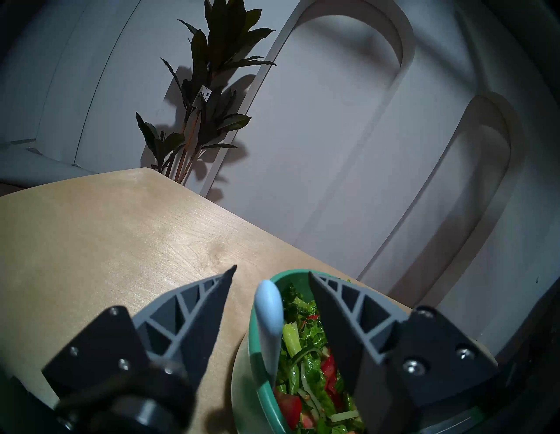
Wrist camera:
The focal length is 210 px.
how far is the surface at (135, 77) from the bowl near (253, 339) in real life
(in feet)
A straight line from the bowl near (253, 339) to the surface at (135, 77) would be 7 ft long.
Compare the depth of the bowl near (253, 339) and the salad near (306, 363); which is closer to the camera?
For the bowl near (253, 339) versus the salad near (306, 363), closer to the camera is the bowl.
Estimate the camera's range to the surface at (89, 133). (in feet)
Along the camera's viewing axis, the surface at (89, 133) is 5 ft out.
please estimate depth for the surface at (470, 144)
(in feet)
The surface at (470, 144) has a depth from the camera of 5 ft.
The surface at (363, 139) is how far from the camera (feet)?
The surface at (363, 139) has a depth from the camera of 4 ft.
i need the depth for the surface at (294, 76)
(in feet)
The surface at (294, 76) appears at a camera distance of 5 ft.
